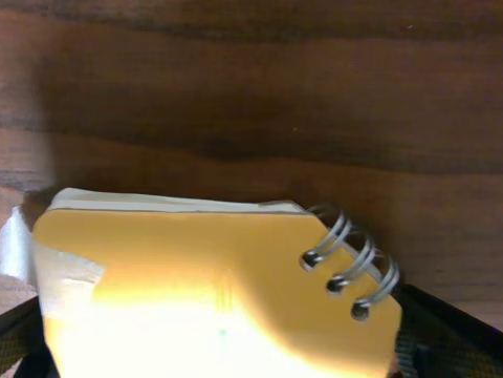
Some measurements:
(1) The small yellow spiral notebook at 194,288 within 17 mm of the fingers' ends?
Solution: No.
